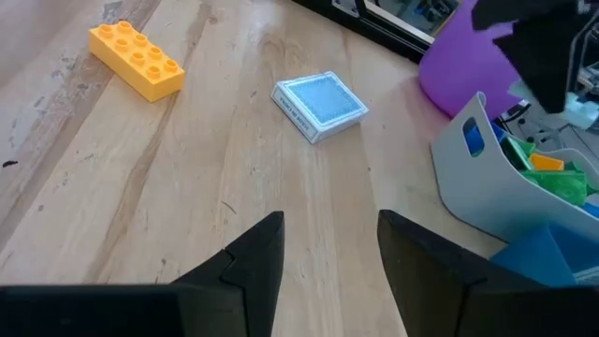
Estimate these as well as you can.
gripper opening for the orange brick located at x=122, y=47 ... 35 mm
